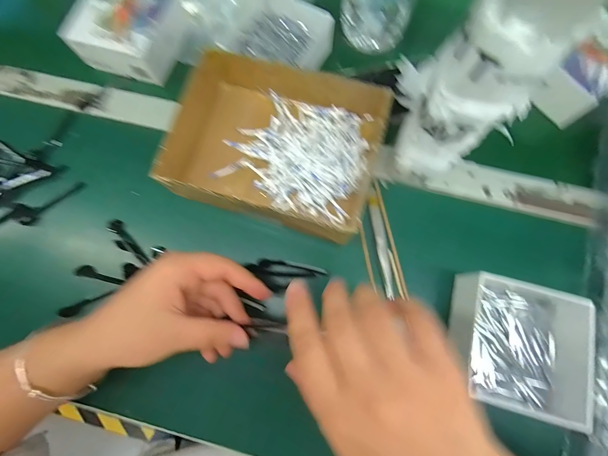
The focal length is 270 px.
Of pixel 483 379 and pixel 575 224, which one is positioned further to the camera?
pixel 575 224

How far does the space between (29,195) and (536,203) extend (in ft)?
1.883

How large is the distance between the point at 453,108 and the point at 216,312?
236mm

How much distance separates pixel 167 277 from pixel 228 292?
0.048 metres

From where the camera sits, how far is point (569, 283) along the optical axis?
0.275m

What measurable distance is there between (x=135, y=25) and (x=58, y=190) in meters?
0.208

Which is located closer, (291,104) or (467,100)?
(467,100)

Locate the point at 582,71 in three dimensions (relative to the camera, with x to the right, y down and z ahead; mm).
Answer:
(303, -171, 299)

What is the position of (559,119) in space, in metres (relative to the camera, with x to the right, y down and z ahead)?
(0.306, -0.131, 0.329)

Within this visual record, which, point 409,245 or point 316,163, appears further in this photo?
point 409,245

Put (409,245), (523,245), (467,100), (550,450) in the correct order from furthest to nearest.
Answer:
(409,245) → (523,245) → (550,450) → (467,100)

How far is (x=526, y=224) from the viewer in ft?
1.012

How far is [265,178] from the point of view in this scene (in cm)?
30.9

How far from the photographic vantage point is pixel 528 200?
12.11 inches

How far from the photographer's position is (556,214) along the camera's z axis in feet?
0.973

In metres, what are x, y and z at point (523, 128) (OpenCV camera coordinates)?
(0.309, -0.140, 0.387)

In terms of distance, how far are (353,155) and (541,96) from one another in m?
0.244

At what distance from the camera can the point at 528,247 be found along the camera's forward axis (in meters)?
0.304

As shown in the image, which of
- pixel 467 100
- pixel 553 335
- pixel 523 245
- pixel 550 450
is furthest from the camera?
pixel 523 245

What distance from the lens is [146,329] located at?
19.2 centimetres

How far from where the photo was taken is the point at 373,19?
0.317 meters

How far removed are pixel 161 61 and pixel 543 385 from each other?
54.1 centimetres

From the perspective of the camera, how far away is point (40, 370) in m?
0.191
